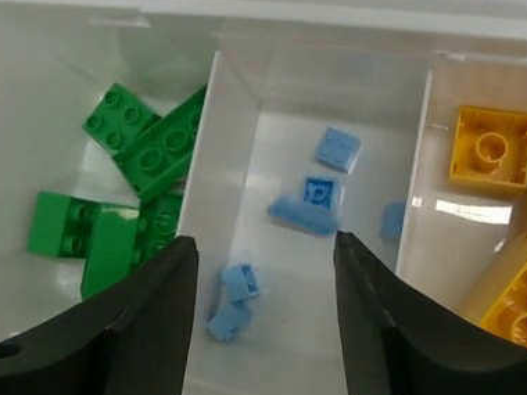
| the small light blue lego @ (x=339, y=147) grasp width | 0.7 inches |
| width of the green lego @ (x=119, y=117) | 1.2 inches |
